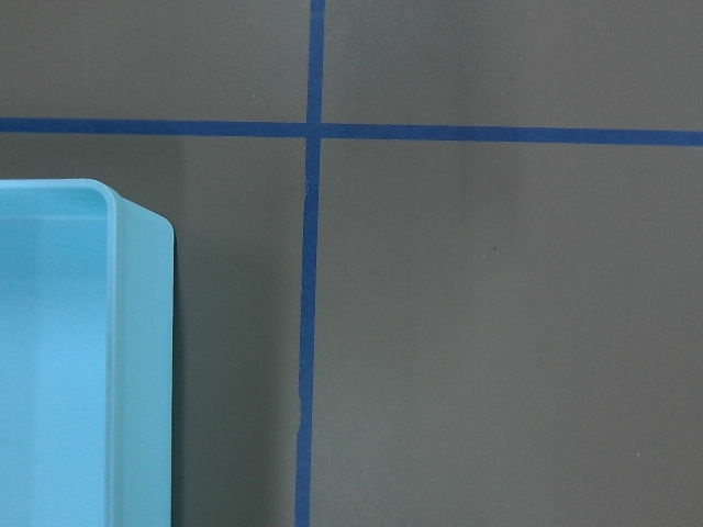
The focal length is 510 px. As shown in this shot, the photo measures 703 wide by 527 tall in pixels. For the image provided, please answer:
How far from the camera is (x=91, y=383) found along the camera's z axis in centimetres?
35.5

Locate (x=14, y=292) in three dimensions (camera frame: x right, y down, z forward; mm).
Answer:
(-238, 22, 356)

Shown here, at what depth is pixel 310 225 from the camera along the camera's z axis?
0.359 meters

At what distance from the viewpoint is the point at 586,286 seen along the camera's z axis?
358 millimetres

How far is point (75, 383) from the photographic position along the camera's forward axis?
35.5cm

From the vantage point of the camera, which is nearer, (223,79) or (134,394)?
(134,394)

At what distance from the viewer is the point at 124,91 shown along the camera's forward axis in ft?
1.182

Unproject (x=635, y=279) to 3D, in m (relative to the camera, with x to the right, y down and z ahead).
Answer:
(0.201, 0.013, 0.358)

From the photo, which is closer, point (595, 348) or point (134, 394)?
point (134, 394)

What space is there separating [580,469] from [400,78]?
1.001 ft

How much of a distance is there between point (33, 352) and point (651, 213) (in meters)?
0.448

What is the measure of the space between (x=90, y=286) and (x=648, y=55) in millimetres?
427

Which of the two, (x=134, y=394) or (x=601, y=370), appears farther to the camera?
(x=601, y=370)

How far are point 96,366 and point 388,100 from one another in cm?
27.8

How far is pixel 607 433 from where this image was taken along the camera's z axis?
1.174 ft

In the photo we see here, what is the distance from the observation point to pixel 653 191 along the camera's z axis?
0.358 meters

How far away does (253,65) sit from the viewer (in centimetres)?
36.0

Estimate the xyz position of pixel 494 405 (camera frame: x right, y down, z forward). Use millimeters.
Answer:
(101, 102, 359)

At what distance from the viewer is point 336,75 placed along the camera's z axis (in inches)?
14.15

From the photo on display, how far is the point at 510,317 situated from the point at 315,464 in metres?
0.173

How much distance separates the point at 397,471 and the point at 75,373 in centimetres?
23.7
